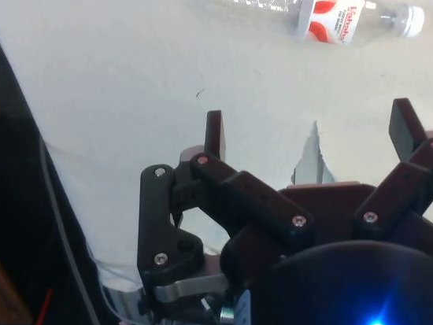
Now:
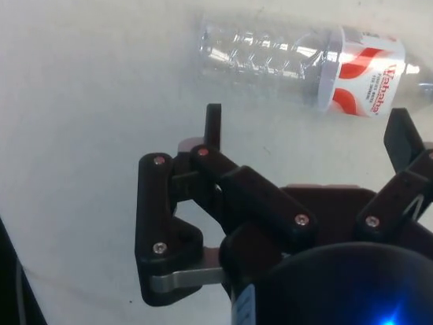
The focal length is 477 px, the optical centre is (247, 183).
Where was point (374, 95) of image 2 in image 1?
[340, 27]
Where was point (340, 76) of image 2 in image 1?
[314, 11]
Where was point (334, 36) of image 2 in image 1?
out of view
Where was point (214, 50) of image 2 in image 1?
out of view
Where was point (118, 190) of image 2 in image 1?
[136, 106]
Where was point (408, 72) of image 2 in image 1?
[367, 7]
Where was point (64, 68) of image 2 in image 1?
[92, 3]
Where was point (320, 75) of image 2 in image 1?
[300, 9]
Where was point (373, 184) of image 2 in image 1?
[343, 99]
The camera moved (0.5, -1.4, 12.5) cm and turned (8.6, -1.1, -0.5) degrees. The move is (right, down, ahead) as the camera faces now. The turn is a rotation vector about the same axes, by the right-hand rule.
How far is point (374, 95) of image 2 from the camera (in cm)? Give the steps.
Same point in image 1: (340, 27)
Lens distortion: small
Without the rotation = (340, 27) rotated by (-8.6, 1.1, 0.5) degrees = (347, 103)
Parallax in x = 347 - 374 = -27 px
Pixels from centre = 347 - 247 = 100 px
Depth = (focal length * move right - pixels from centre * move ahead) / parallax = (477 * 0.5 - 100 * 12.5) / (-27) = (238.5 - 1250) / (-27) = -1011.5 / (-27) = 37.5 cm
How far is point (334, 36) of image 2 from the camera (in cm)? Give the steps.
Same point in image 1: out of view, so can't triangulate
Depth: about 37.6 cm
